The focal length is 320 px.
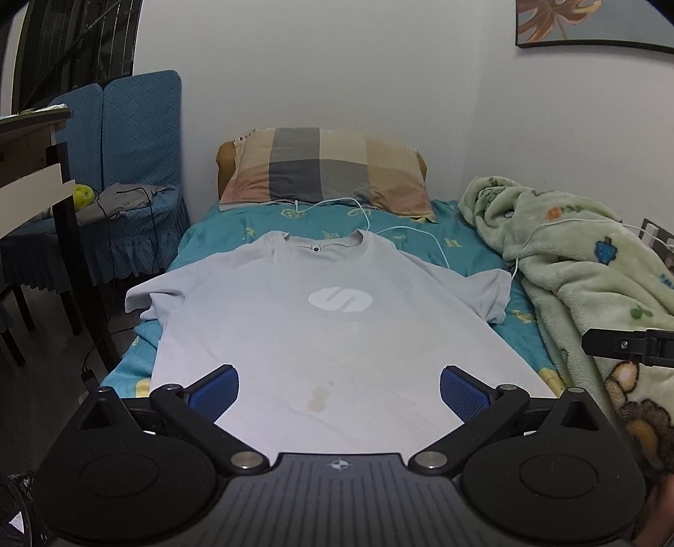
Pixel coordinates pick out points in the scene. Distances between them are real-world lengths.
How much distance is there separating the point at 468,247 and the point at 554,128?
61.7 centimetres

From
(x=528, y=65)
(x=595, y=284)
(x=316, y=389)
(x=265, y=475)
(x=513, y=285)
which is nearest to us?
(x=265, y=475)

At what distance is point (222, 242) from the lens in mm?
666

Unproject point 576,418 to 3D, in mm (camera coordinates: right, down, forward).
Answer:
(75, 39, 73)

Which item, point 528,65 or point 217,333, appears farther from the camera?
point 528,65

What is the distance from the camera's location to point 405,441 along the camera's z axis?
0.27 metres

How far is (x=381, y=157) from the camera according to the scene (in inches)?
42.64

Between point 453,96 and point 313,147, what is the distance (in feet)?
2.54

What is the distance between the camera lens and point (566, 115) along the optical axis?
0.73 meters

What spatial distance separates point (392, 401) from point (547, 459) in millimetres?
272

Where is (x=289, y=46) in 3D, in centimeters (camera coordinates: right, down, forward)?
(-20.6, -101.1, 97.9)

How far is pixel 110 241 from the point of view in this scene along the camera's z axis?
806mm

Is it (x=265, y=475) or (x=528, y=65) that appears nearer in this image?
(x=265, y=475)

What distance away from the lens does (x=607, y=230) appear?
42.4cm

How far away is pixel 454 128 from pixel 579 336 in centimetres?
127.3

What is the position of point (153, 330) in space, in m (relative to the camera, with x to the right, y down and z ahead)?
(-0.276, 0.053, 0.407)

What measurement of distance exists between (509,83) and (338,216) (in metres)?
0.99

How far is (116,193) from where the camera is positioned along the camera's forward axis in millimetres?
853

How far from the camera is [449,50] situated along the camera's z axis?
1.07 m

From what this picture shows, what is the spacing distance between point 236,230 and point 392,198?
0.55 m

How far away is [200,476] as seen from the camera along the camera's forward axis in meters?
0.05

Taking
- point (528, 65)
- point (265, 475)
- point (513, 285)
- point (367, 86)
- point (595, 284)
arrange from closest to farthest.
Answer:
point (265, 475)
point (595, 284)
point (513, 285)
point (528, 65)
point (367, 86)
